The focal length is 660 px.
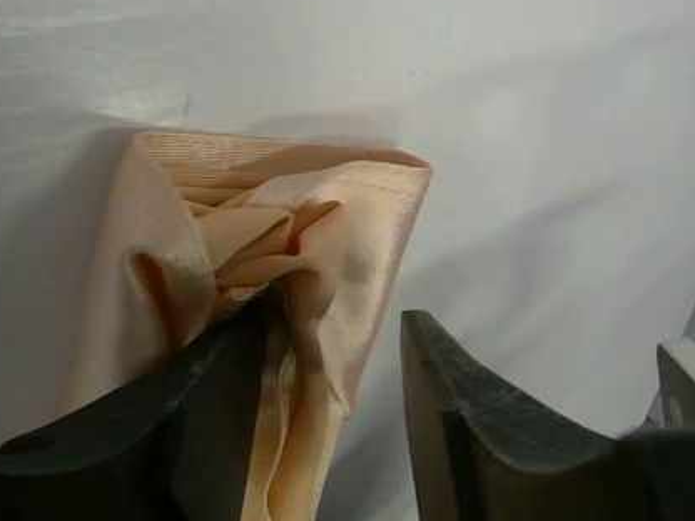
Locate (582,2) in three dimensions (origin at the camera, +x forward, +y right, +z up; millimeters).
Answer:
(209, 76, 84)

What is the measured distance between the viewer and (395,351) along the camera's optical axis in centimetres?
22.3

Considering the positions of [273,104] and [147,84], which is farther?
[273,104]

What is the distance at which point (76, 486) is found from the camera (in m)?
0.05

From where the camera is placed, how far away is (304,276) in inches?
5.74

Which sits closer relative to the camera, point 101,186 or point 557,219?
point 101,186

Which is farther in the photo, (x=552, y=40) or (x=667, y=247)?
(x=667, y=247)

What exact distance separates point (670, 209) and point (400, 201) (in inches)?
11.72

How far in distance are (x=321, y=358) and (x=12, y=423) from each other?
0.07 metres

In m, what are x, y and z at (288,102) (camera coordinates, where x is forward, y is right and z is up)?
(0.139, -0.013, 0.034)

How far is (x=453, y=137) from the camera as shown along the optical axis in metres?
0.19

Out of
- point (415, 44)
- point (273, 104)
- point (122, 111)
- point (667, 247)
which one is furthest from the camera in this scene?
point (667, 247)

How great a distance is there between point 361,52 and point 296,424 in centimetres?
9.6

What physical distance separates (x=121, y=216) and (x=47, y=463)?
2.34 inches

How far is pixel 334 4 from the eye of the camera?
0.14 m

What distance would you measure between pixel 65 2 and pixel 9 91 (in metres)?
0.02

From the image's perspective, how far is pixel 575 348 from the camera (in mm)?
379

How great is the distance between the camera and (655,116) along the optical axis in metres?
0.30

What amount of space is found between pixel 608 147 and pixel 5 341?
24.6cm

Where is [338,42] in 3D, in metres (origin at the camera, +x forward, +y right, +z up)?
(0.141, -0.002, 0.047)

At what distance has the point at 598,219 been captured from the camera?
310 millimetres

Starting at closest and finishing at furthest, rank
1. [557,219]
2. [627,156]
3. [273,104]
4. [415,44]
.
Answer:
1. [273,104]
2. [415,44]
3. [557,219]
4. [627,156]

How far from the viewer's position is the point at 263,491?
0.564 ft
